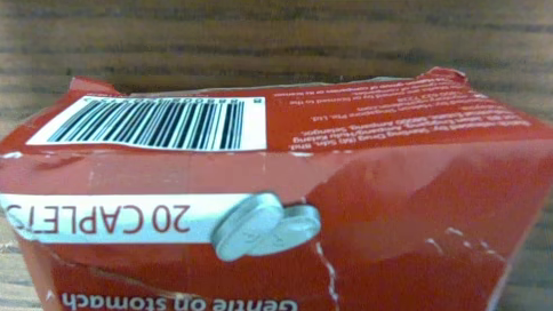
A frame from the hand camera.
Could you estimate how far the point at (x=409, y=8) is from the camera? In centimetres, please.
7.0 centimetres
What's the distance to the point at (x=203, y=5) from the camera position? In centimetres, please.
6.8 centimetres
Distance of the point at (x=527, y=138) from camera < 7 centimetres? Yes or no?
yes
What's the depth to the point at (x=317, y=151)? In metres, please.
0.051 metres
